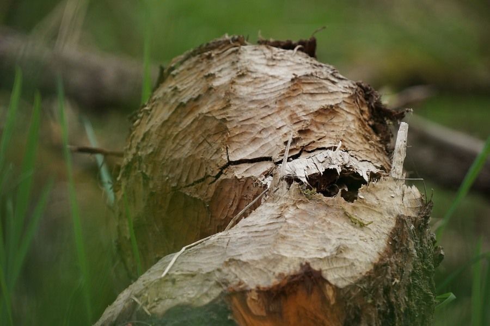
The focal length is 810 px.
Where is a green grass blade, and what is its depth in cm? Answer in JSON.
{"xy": [73, 203], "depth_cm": 76.0}
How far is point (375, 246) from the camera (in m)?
0.592
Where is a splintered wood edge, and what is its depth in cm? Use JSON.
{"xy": [399, 152], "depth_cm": 66.9}
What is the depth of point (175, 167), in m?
0.745
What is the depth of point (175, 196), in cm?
74.3
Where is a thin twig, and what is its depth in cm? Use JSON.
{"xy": [95, 151], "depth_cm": 85.0}
